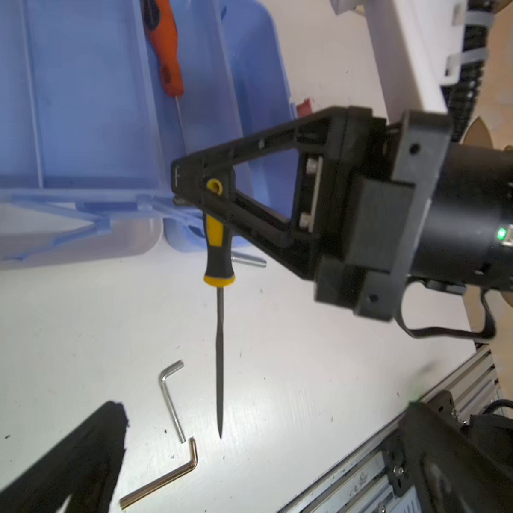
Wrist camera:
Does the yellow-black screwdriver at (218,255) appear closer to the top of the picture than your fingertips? Yes.
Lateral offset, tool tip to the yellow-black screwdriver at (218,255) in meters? 0.024 m left.
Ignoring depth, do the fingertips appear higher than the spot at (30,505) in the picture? Yes.
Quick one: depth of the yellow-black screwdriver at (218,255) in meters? The yellow-black screwdriver at (218,255) sits about 0.158 m away.
